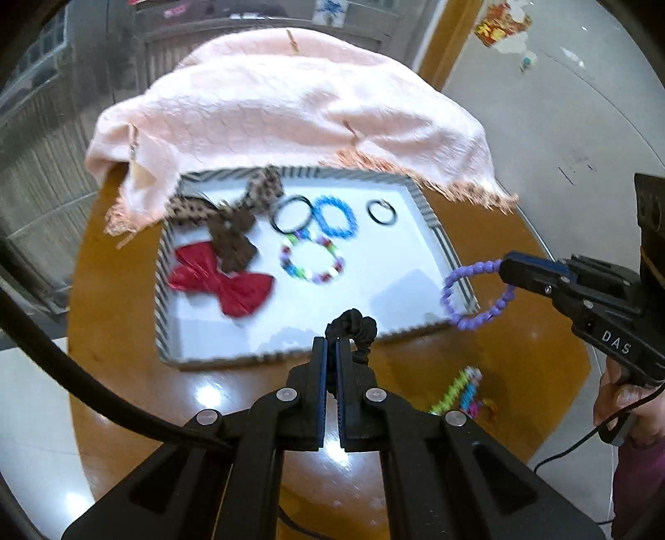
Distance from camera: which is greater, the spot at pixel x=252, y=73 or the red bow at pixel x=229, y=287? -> The spot at pixel x=252, y=73 is farther.
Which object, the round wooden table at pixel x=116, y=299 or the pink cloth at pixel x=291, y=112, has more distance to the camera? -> The pink cloth is further.
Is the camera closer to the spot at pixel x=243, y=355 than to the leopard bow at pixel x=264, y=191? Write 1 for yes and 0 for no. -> 1
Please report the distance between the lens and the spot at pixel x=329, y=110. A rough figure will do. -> The spot at pixel x=329, y=110 sits about 35 centimetres away.
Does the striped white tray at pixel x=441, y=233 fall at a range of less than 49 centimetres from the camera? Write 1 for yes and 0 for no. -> 1
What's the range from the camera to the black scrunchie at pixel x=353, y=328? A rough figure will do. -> 13 centimetres, roughly.
